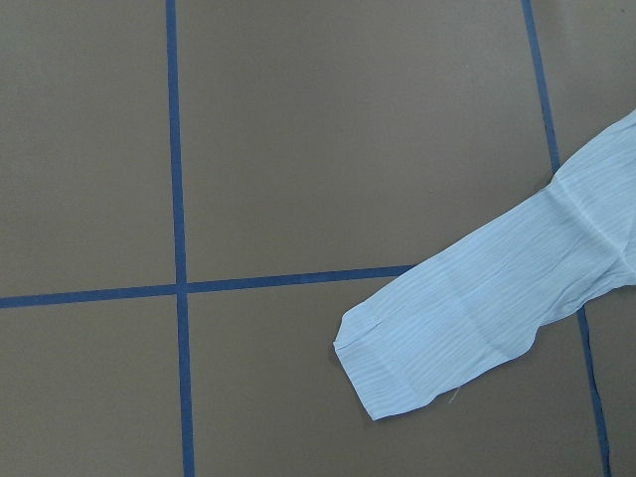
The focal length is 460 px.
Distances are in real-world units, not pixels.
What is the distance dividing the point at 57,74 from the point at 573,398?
61.5cm

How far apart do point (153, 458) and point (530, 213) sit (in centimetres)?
44.1

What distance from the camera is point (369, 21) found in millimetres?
510

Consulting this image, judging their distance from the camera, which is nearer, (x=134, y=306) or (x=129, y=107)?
(x=134, y=306)

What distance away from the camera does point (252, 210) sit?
1.519 feet

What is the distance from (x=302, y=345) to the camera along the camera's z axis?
446mm

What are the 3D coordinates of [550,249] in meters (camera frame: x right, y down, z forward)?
(0.241, 0.009, 0.481)

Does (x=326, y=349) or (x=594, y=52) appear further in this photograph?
(x=594, y=52)

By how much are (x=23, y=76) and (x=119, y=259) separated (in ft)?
0.707

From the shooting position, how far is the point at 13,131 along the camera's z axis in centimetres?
45.5

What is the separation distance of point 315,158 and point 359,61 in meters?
0.121

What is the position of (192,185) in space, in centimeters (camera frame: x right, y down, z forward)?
(-12.6, -5.6, 46.2)

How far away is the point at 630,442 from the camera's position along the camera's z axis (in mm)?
456

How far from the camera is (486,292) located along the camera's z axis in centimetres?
46.7

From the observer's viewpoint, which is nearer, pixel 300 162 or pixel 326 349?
pixel 326 349

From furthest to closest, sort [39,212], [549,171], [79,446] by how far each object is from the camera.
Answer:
[549,171], [39,212], [79,446]

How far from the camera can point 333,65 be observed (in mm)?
497

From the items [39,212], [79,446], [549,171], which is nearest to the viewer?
[79,446]

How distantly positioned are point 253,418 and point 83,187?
0.277 m

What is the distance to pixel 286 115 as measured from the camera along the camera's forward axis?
1.584ft

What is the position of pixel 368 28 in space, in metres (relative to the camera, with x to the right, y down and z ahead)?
(0.055, -0.234, 0.508)

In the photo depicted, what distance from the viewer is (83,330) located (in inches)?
16.95

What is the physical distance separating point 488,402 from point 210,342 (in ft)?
0.906
